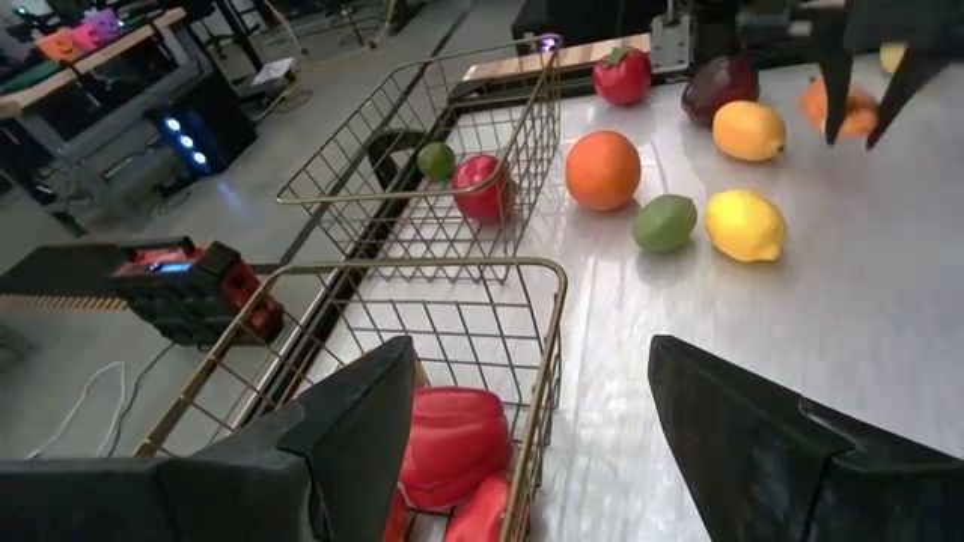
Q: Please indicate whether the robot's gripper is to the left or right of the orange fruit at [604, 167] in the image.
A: left
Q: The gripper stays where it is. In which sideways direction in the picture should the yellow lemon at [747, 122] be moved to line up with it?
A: left
